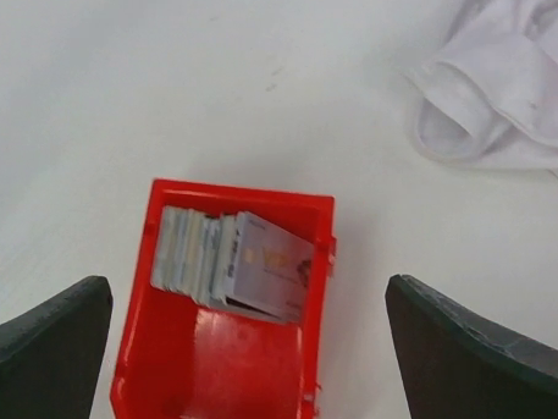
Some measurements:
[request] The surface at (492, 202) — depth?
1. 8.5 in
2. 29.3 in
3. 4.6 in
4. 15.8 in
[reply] 4.
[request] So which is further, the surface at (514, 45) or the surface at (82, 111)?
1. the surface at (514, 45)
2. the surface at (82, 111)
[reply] 2.
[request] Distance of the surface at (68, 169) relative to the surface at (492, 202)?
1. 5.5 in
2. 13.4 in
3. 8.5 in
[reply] 2.
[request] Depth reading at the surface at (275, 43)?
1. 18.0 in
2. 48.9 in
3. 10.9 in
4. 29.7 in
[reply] 1.
